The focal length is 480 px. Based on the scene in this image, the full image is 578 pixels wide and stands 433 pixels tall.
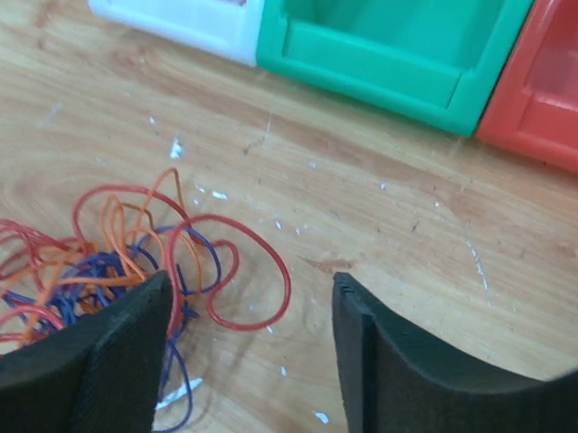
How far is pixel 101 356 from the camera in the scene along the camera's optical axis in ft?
0.286

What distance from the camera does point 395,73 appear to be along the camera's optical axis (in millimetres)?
235

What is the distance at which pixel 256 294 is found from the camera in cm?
23.7

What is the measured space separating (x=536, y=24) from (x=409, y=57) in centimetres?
5.4

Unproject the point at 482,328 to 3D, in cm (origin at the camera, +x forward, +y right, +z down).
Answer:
(22.0, 8.9, 5.2)

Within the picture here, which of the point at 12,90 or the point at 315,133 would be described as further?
the point at 12,90

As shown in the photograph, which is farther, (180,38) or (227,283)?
(180,38)

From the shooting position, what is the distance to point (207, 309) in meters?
0.234

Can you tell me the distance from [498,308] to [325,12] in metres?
0.200

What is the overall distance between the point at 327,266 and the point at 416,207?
0.056 m

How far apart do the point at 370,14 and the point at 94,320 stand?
269 millimetres

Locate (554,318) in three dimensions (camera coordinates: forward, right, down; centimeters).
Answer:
(21.9, 12.1, 4.7)

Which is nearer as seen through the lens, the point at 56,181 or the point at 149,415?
the point at 149,415

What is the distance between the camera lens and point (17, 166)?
28.5cm

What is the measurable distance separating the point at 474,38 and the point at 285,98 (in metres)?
0.119

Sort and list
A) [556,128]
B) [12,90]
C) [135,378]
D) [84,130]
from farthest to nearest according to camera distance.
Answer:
1. [12,90]
2. [84,130]
3. [556,128]
4. [135,378]

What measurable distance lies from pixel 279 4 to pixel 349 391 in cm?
19.5

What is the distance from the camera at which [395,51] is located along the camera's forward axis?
0.769 feet

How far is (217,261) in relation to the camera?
0.245 metres

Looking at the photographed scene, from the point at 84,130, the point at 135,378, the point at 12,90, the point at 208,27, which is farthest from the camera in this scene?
the point at 12,90

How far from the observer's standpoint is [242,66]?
0.300 metres

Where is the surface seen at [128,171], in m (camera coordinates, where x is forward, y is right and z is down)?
(0.276, -0.094, -0.026)

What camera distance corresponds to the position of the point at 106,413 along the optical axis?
0.297ft
